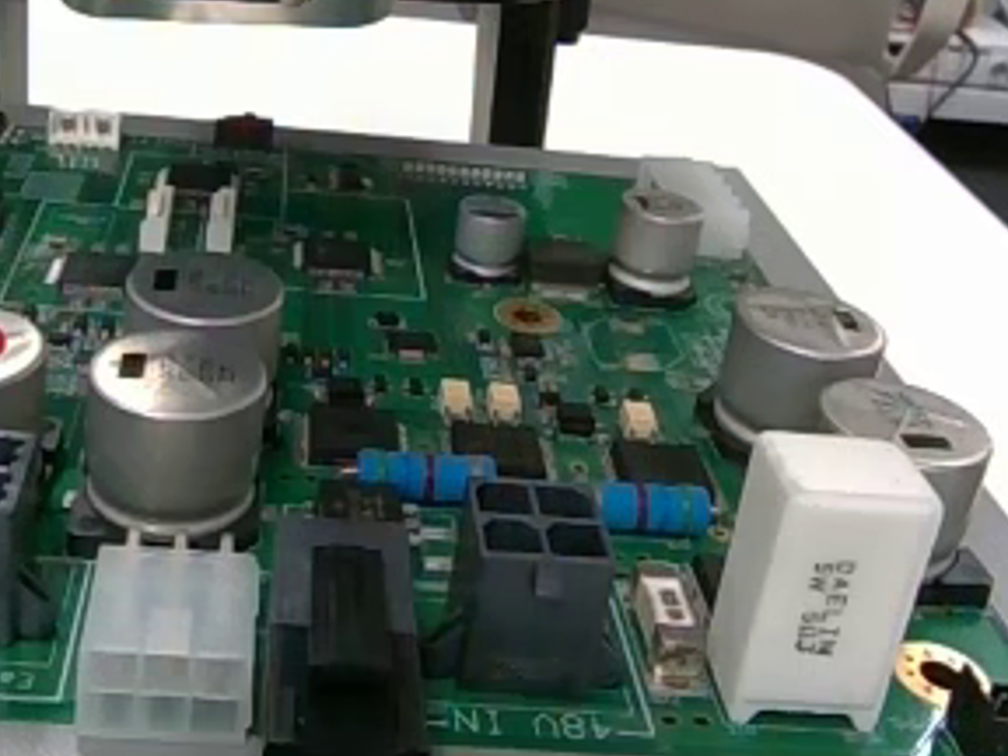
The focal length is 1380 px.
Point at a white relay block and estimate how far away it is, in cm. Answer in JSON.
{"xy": [810, 568], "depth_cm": 11.5}
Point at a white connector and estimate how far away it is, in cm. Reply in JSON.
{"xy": [176, 642], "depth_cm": 11.3}
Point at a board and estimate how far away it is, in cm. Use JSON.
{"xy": [596, 316], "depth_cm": 18.9}
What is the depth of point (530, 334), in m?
0.18
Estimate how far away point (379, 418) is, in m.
0.16
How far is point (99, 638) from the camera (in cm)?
11.2
